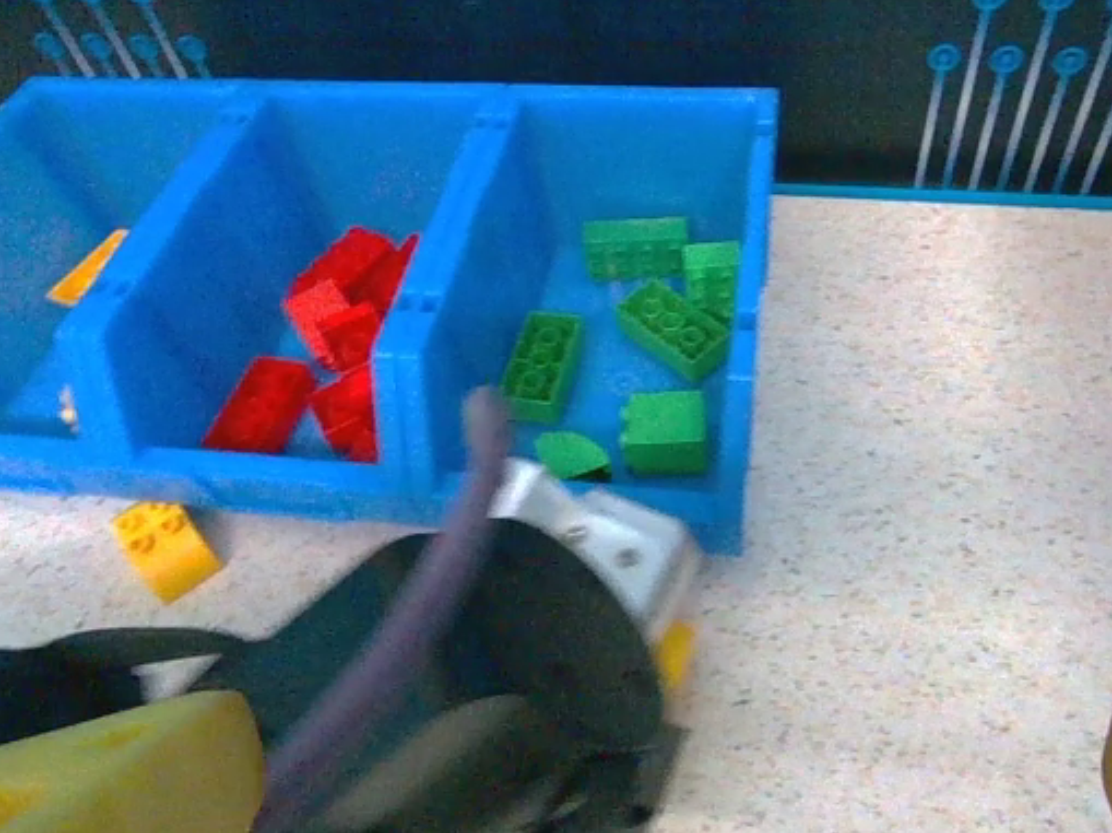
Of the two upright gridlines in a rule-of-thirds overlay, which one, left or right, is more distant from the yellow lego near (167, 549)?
right

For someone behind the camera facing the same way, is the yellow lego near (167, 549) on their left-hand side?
yes

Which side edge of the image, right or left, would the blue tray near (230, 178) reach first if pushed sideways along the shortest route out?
left

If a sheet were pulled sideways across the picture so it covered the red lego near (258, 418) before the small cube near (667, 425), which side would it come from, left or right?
left

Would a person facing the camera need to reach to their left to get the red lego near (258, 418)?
no

